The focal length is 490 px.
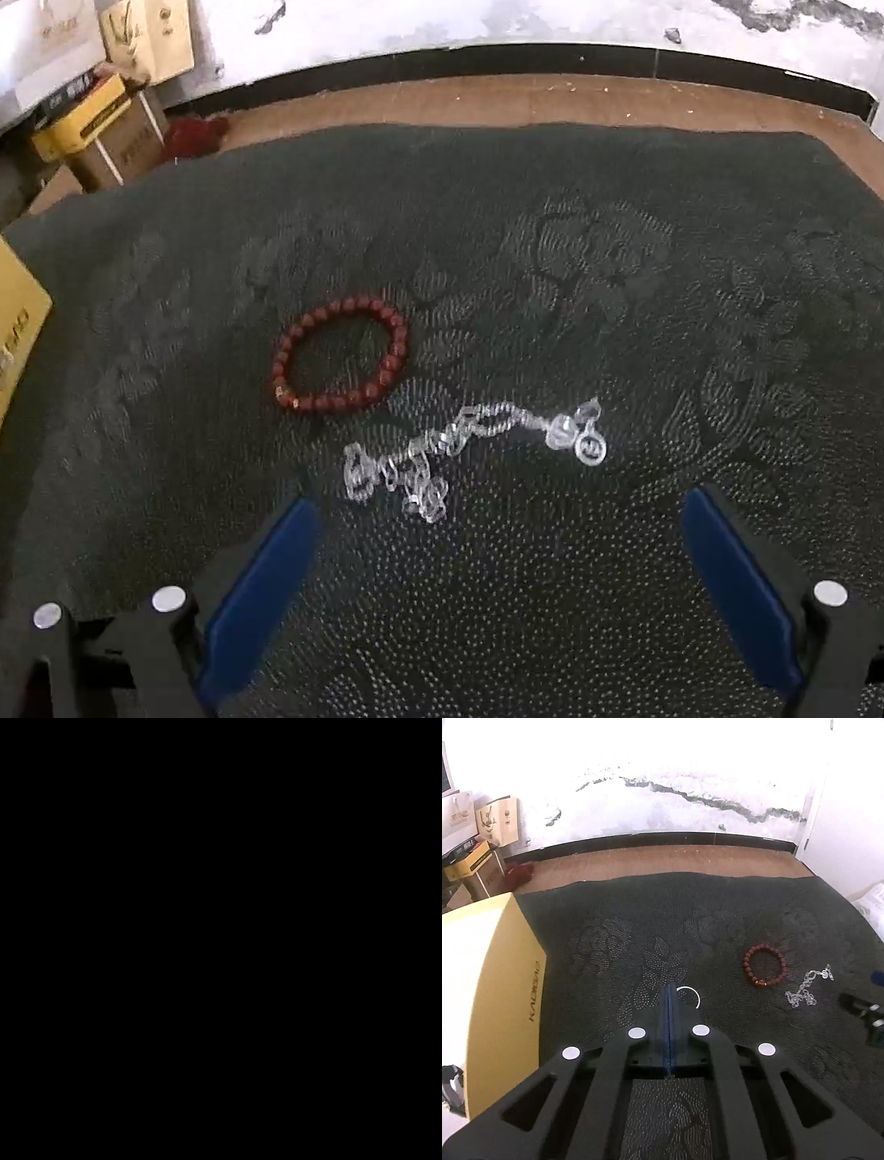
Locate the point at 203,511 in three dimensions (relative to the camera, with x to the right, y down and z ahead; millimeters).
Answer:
(-109, 67, 192)

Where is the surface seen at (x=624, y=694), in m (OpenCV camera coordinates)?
(0.058, 0.115, 0.128)

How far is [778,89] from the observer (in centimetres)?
109.5

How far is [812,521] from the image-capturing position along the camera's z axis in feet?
0.472

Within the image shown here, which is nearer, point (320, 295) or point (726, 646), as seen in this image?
point (726, 646)

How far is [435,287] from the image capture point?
0.240 metres

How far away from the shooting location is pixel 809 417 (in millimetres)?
168

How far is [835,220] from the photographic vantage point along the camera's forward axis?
23.0 cm

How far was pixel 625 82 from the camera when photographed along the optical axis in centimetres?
120.0

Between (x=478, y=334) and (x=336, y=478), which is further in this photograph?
(x=478, y=334)

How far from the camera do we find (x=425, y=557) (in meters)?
0.169

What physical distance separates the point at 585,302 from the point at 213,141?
1501 mm

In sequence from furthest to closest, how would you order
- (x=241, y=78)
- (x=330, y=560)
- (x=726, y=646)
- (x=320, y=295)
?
(x=241, y=78) → (x=320, y=295) → (x=330, y=560) → (x=726, y=646)

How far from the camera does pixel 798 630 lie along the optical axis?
5.3 centimetres

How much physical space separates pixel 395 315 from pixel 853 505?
0.223m

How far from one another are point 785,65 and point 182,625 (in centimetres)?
174.4

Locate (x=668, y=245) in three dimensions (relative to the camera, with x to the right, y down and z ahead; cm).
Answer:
(11.9, -6.1, 23.4)

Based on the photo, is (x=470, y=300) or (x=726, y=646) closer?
(x=726, y=646)

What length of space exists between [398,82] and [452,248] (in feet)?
4.505

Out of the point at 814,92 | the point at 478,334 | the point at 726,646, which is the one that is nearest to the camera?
the point at 726,646

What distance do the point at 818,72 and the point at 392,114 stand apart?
135.7cm

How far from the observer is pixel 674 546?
0.154 meters

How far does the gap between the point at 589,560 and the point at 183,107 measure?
1926 mm
